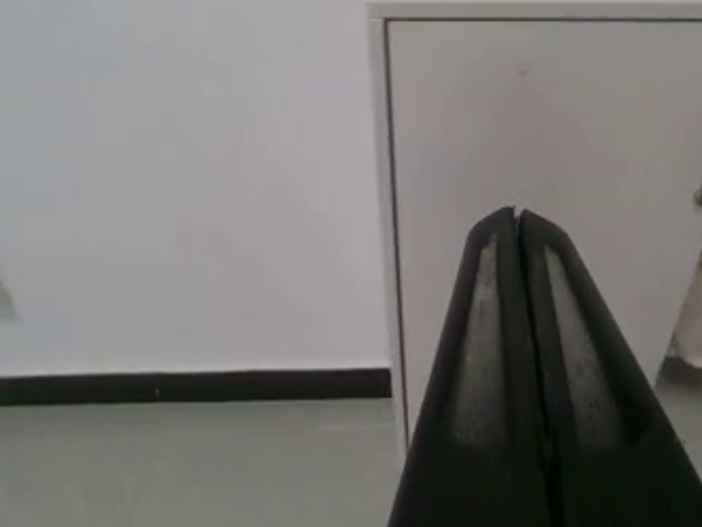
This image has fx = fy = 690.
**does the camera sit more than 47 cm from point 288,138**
yes

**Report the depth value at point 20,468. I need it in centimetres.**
105.1 cm

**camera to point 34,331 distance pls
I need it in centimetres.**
101.5 cm

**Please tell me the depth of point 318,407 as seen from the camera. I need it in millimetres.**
1065 mm

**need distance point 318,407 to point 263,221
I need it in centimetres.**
34.7 cm

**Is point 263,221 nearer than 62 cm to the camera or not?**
no

